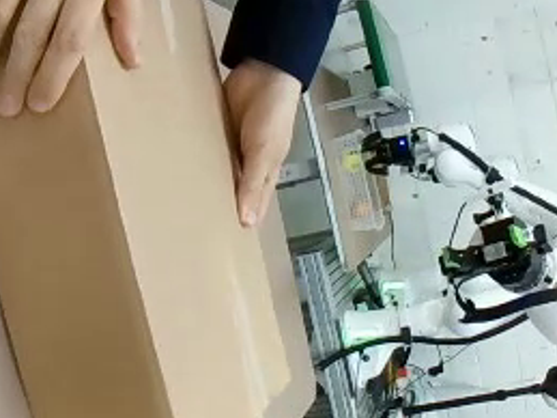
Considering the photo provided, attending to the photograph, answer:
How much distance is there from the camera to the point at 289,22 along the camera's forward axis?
0.634 metres

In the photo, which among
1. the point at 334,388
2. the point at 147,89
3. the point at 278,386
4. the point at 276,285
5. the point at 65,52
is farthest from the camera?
the point at 334,388

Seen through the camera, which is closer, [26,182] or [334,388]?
[26,182]

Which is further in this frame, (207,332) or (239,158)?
(239,158)

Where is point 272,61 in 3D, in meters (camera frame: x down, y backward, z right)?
(-0.122, -0.640, -0.004)

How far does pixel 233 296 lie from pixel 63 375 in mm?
161

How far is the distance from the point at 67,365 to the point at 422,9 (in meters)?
3.096

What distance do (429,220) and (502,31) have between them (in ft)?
2.899

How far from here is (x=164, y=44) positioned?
563 millimetres

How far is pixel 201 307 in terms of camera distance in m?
0.526

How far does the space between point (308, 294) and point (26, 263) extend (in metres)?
1.698

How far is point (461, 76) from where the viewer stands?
3303 millimetres

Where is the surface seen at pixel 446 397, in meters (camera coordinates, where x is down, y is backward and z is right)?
(0.815, -3.329, 0.752)

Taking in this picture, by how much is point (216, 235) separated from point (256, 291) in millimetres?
84

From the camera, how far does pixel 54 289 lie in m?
0.459

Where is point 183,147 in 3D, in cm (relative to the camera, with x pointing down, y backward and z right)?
(-4.4, -55.4, -6.7)

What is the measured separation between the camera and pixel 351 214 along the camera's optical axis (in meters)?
2.325

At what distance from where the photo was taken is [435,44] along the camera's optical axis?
3313 mm

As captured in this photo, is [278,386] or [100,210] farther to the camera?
[278,386]

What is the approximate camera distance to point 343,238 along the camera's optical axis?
2.183 m

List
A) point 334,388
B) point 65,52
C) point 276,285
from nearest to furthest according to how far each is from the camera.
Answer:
point 65,52, point 276,285, point 334,388

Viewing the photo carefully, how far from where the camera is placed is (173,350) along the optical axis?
46.8 cm

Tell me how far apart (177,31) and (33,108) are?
0.184m
